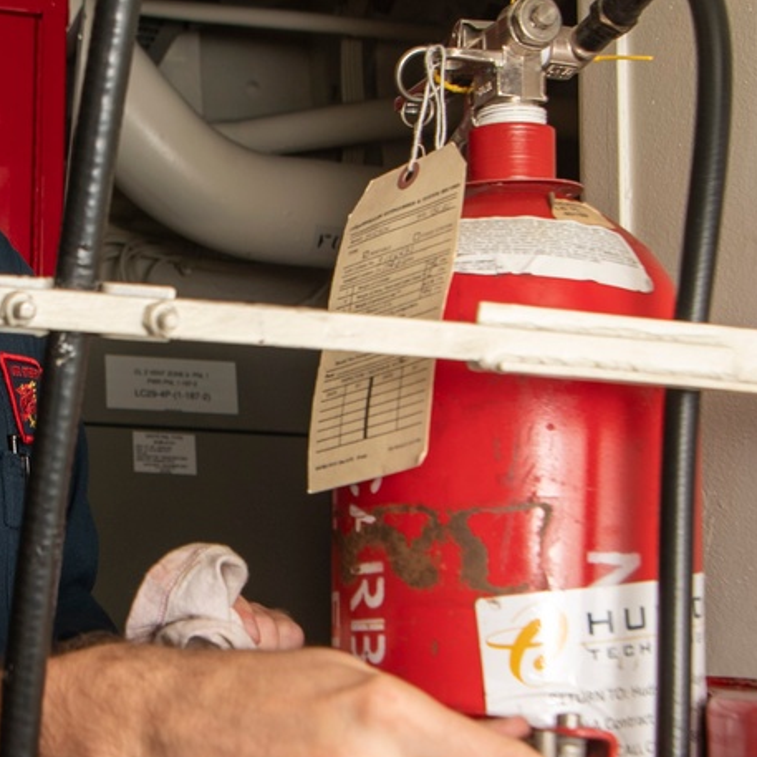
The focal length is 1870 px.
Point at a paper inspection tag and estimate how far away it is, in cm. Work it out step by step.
Position in the image: (386, 285)
Edge pixels: (343, 486), (429, 156)
Span in the image = sqrt((429 - 343)**2 + (486 - 156)**2) = 341 px
Physical span ~ 14.6 cm
Distance = focal length * physical span / span in the image = 1870 * 14.6 / 341 = 80.1 cm
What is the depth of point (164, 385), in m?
1.73
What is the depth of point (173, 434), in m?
1.72
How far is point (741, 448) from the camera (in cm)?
95.7
